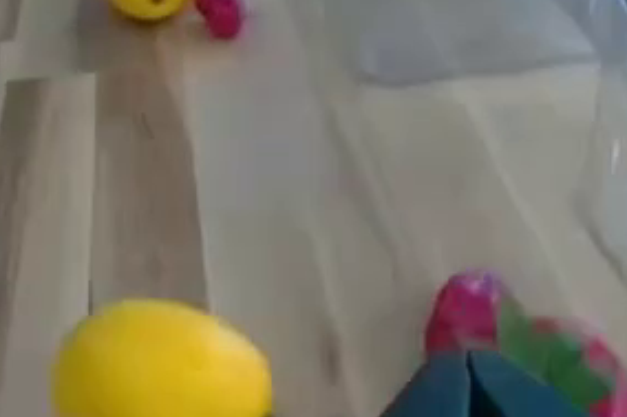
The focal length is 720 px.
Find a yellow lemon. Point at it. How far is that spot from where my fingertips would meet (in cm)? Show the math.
Where the fingertips would meet: pixel (477, 379), depth ≈ 10.9 cm
Yellow lemon: pixel (162, 382), depth ≈ 20.2 cm
Ahead = object depth - fingertip depth = 20.2 - 10.9 = 9.3 cm
Right of the fingertips ≈ -8.0 cm
Down from the fingertips ≈ 1.7 cm
Total distance = √(ahead² + right² + down²) = √(9.3² + (-8.0)² + 1.7²) = 12.4 cm
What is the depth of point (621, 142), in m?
0.347
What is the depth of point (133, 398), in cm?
19.9
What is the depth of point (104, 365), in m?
0.203
